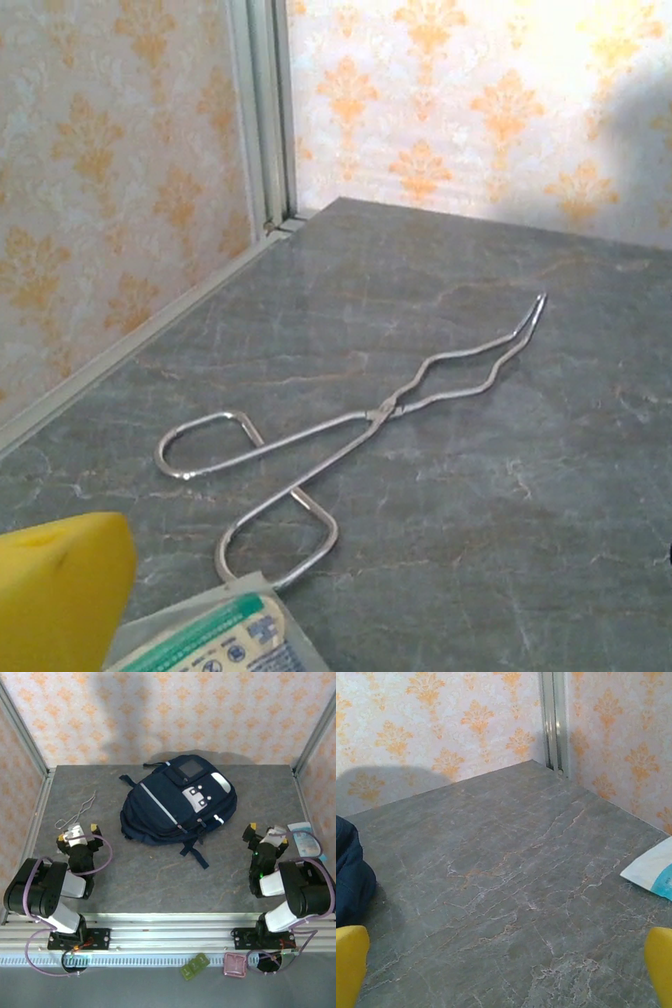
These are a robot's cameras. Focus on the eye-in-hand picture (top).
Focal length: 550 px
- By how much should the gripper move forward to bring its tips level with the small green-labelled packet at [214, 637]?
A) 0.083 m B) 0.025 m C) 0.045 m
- C
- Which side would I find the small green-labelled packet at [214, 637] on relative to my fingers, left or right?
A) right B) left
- B
